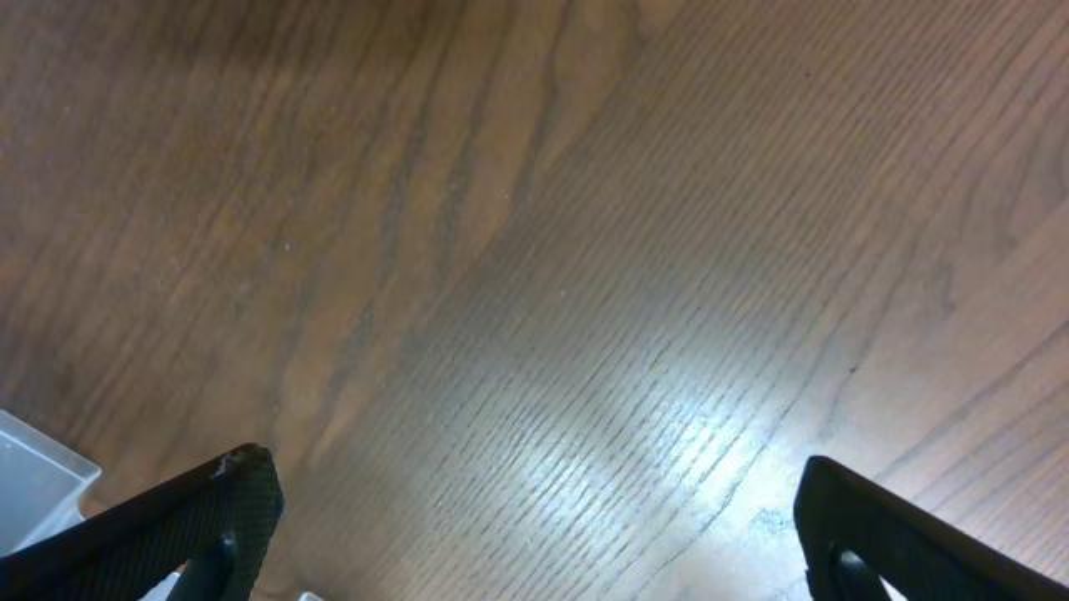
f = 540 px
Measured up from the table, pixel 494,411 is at 0 mm.
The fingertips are 132 mm off the table.
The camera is 215 mm above the table.
